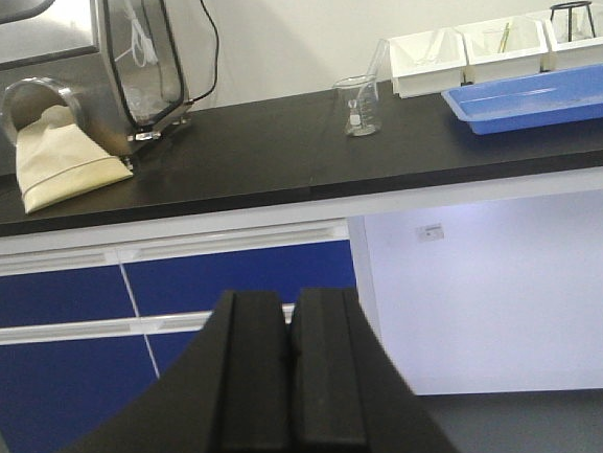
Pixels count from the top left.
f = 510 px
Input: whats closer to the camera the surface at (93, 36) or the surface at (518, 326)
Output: the surface at (93, 36)
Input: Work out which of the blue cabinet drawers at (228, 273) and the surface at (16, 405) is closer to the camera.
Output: the blue cabinet drawers at (228, 273)
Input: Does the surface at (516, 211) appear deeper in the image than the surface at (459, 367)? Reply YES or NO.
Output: NO
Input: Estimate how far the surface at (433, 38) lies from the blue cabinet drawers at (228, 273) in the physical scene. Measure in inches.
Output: 32in
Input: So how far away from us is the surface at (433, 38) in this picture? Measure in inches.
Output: 50in
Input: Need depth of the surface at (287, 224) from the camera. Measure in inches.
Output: 32in
